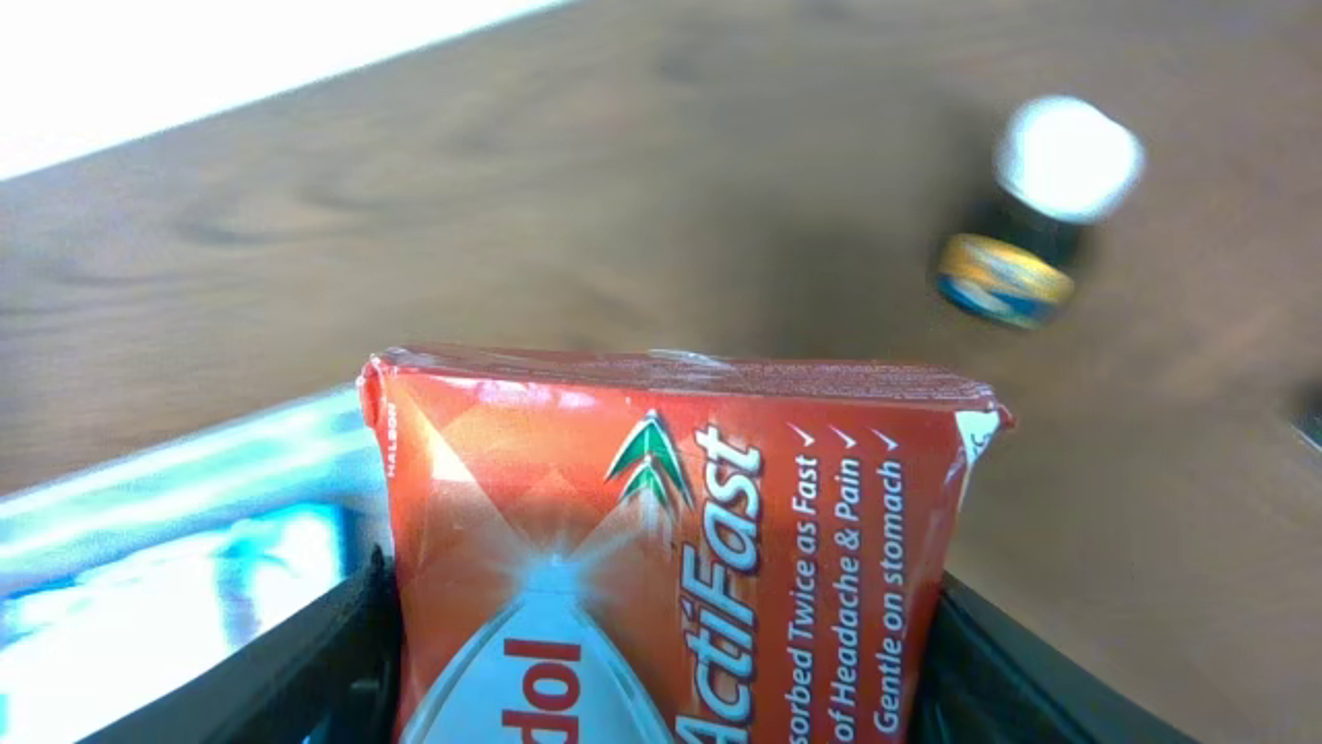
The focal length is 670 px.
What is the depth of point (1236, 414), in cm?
27.7
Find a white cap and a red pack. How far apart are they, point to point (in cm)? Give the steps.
White cap: pixel (1071, 156), depth ≈ 21.5 cm
Red pack: pixel (672, 509), depth ≈ 7.9 cm
Difference in the image plane ≈ 15.8 cm
Depth difference = 21.5 - 7.9 = 13.6 cm
Total distance = sqrt(difference in the image plane^2 + depth difference^2) = sqrt(15.8^2 + 13.6^2) = 20.8 cm
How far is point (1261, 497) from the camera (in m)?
0.265
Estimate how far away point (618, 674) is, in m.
0.080
